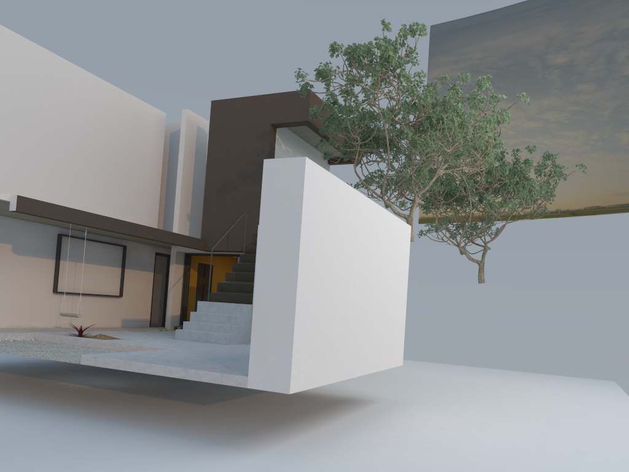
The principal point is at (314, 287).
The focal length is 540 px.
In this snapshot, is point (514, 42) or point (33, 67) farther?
point (514, 42)

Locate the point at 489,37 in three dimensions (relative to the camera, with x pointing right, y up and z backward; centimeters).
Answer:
(730, 1041, -2259)

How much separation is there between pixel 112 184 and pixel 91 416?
7.95 m

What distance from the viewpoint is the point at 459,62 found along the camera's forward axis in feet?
76.3

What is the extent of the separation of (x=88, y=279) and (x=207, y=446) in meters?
8.28

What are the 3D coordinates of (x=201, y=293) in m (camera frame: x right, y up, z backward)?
(-3.16, -0.17, -15.22)

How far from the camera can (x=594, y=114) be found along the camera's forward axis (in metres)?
19.7

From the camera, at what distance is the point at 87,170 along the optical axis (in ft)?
40.7

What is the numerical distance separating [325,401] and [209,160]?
7.34m

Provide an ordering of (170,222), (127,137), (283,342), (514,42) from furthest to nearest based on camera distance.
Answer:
(514,42), (170,222), (127,137), (283,342)

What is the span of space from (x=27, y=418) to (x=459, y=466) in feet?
16.0

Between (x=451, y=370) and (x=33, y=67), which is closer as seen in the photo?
(x=33, y=67)

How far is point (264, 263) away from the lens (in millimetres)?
5533

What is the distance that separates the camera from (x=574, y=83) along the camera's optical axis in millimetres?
20294

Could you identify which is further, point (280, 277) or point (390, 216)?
point (390, 216)

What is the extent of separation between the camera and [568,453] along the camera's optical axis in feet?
20.9

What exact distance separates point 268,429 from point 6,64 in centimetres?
902

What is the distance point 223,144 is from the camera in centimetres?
1332

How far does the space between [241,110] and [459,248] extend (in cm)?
799

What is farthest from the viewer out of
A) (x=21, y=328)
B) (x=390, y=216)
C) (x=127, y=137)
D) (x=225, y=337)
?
(x=127, y=137)

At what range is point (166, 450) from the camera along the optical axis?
536 cm

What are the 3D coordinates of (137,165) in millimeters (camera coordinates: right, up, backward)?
(-4519, 3101, -13829)

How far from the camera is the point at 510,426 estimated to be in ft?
25.4
